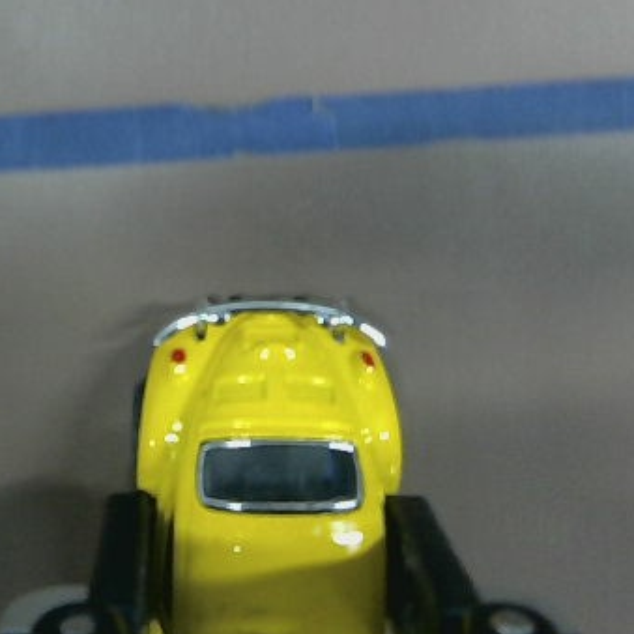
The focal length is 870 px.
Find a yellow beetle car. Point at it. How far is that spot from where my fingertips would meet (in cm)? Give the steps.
Where the fingertips would meet: at (265, 548), depth ~ 16.0 cm
Yellow beetle car: at (270, 425), depth ~ 14.0 cm
Forward = object depth - fingertip depth = 14.0 - 16.0 = -2.0 cm
Right of the fingertips ~ -0.1 cm
Down from the fingertips ~ -2.7 cm
Total distance = sqrt(forward**2 + right**2 + down**2) = sqrt((-2.0)**2 + (-0.1)**2 + (-2.7)**2) = 3.4 cm
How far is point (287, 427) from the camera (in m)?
0.140
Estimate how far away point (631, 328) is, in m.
0.172
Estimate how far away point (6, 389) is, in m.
0.167
